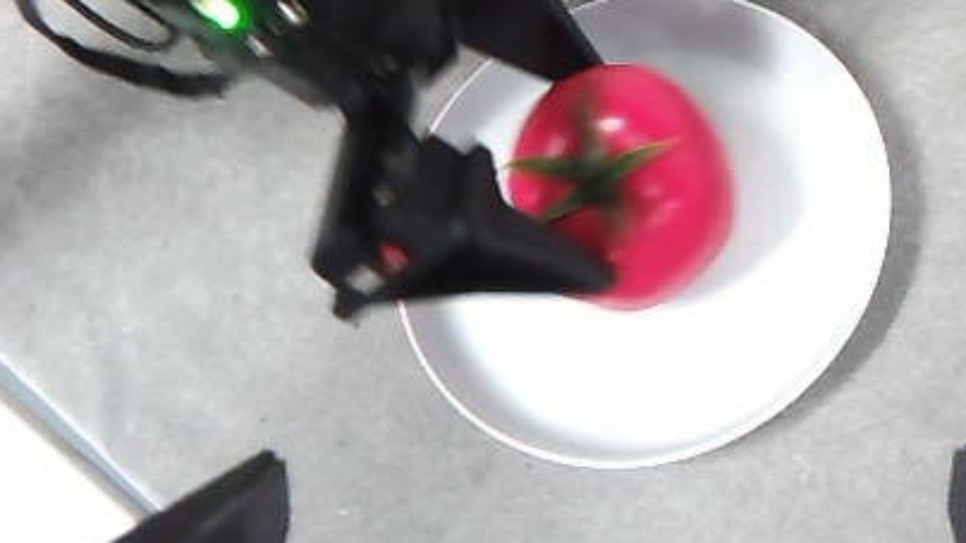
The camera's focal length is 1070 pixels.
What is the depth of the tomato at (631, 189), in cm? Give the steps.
Real size: about 8.0 cm
Edges: (552, 87), (697, 274)
Size in pixels = sqrt((697 - 552)^2 + (274 - 87)^2) = 237 px
Depth = focal length * real size / size in pixels = 1070 * 8.0 / 237 = 36.1 cm
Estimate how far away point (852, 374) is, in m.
0.36
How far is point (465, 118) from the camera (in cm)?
43.5
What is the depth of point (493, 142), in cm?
43.4
